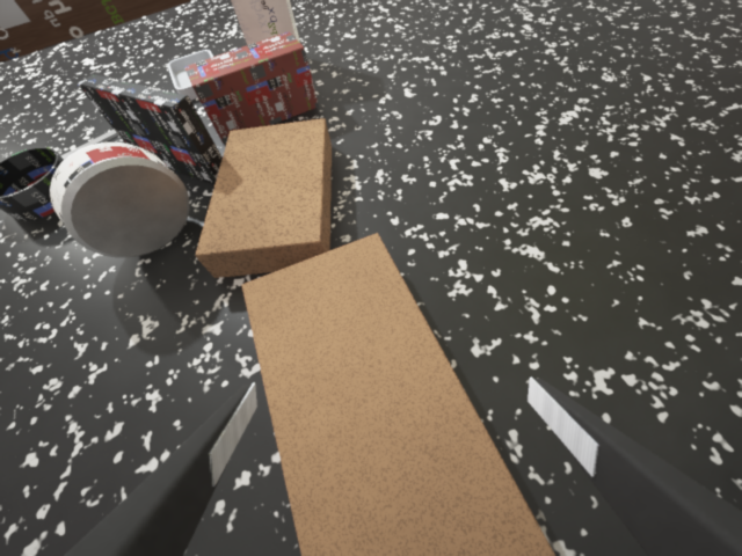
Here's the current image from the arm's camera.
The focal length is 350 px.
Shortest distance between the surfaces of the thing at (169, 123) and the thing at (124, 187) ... 2.7 cm
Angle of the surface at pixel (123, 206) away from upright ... 0°
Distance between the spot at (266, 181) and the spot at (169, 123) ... 9.4 cm
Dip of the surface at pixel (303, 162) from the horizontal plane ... 0°
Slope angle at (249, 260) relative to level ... 90°
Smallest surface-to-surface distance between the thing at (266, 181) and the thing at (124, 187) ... 2.2 cm
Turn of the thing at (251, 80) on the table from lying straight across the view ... 27°
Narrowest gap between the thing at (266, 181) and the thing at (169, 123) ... 0.7 cm
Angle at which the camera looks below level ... 57°
